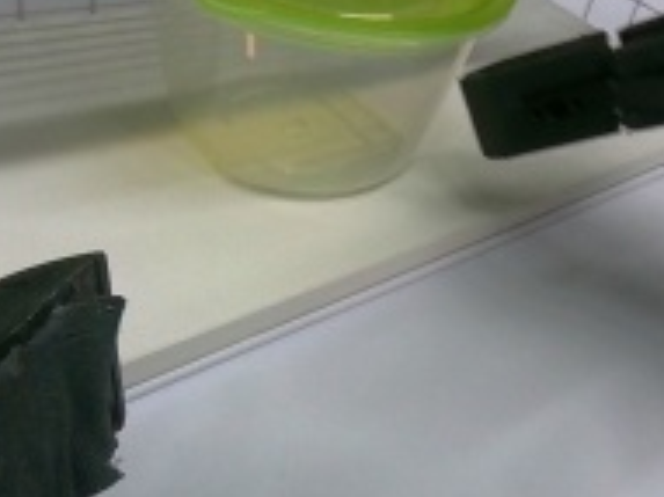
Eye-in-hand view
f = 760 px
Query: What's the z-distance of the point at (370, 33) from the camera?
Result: That's 17.4 cm.
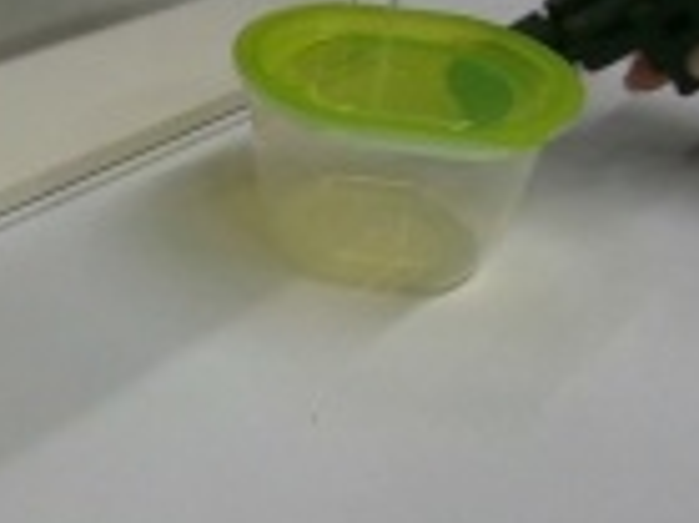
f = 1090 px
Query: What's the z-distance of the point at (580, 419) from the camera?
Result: That's 30.8 cm.
